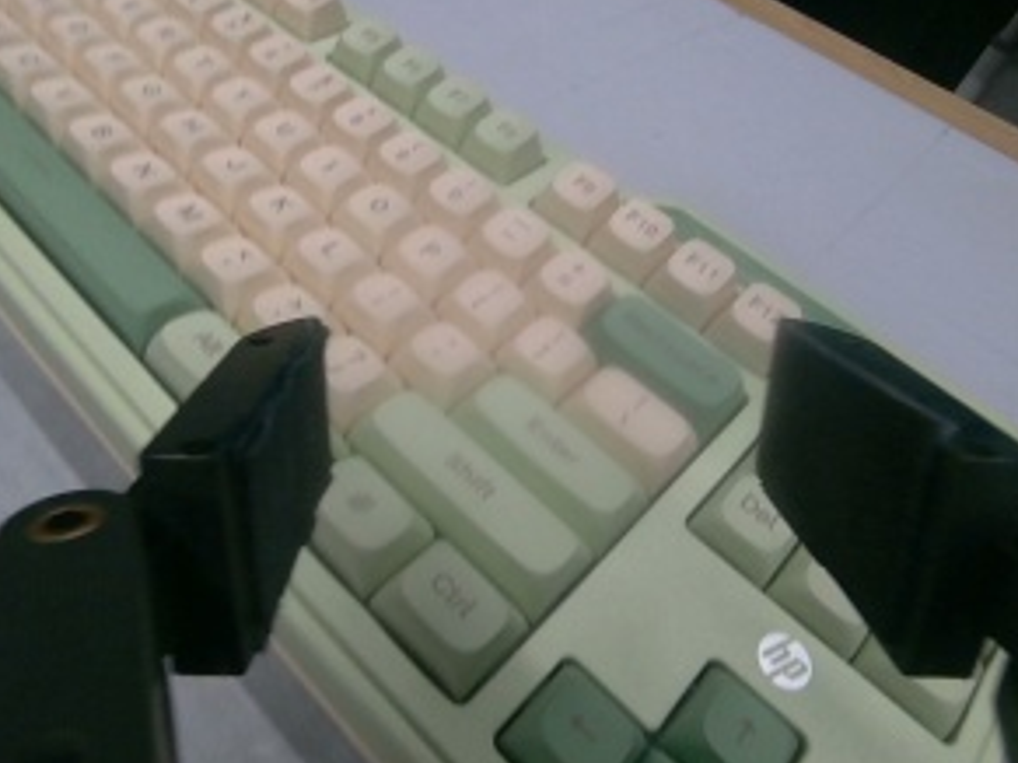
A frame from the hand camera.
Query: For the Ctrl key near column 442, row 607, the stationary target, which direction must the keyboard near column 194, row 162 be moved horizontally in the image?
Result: right
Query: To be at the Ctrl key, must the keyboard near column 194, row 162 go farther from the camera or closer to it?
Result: closer
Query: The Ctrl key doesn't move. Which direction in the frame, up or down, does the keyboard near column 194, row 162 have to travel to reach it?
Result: down
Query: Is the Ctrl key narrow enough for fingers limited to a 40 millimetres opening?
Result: yes
